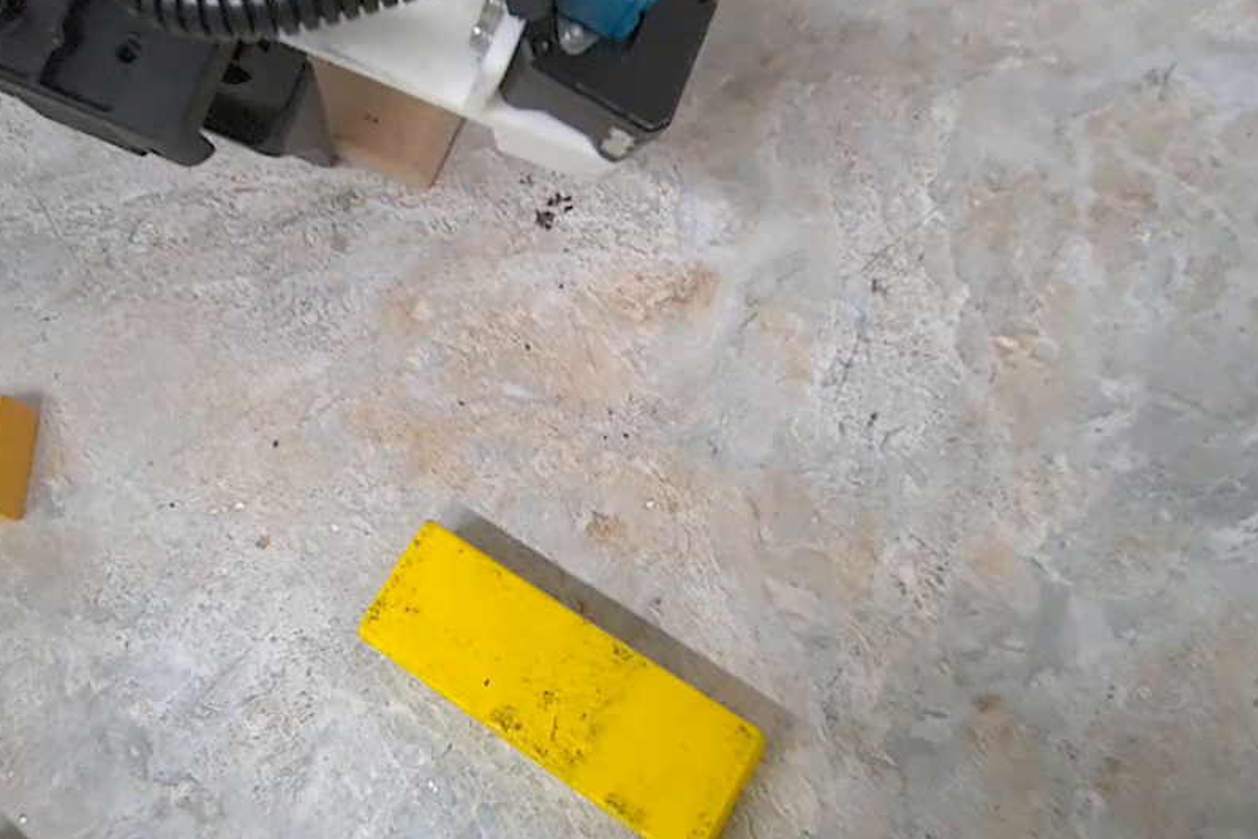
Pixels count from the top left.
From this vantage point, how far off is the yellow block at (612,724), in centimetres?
The camera is 23 centimetres from the yellow block at (612,724).
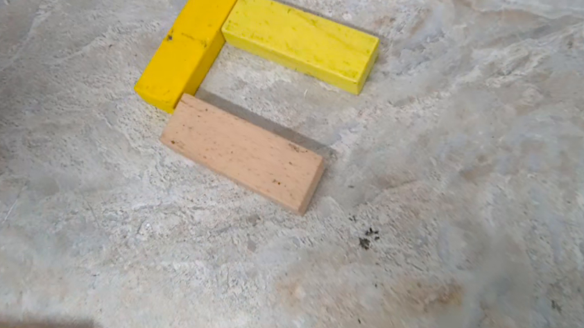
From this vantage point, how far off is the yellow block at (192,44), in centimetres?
The camera is 28 centimetres from the yellow block at (192,44).
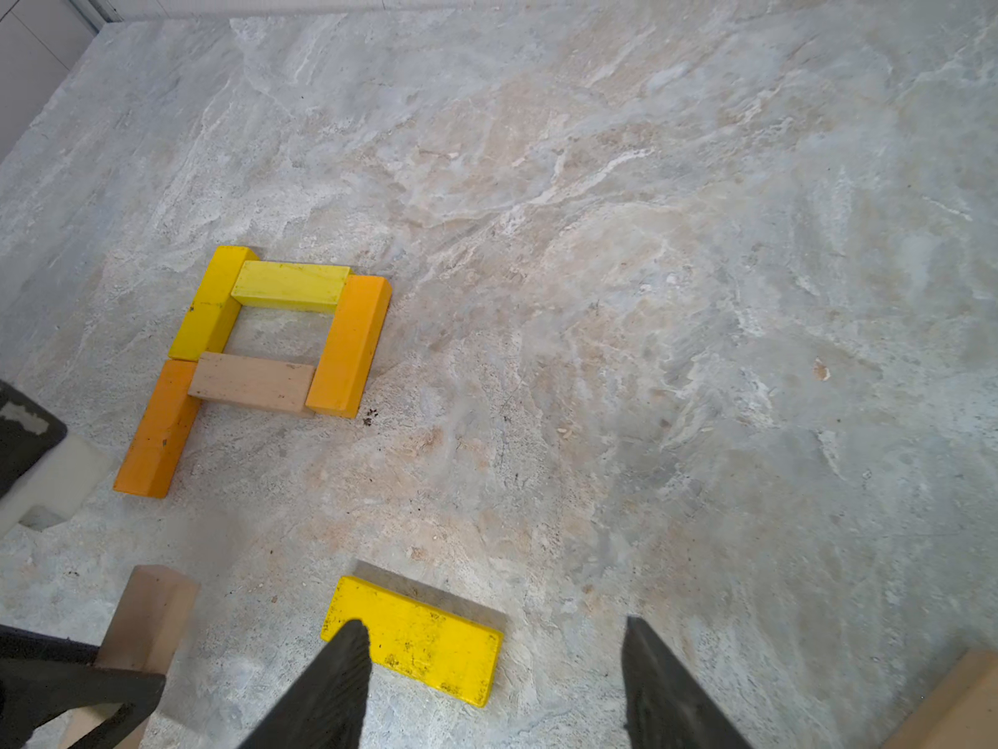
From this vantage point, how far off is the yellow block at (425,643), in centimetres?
The camera is 21 centimetres from the yellow block at (425,643).
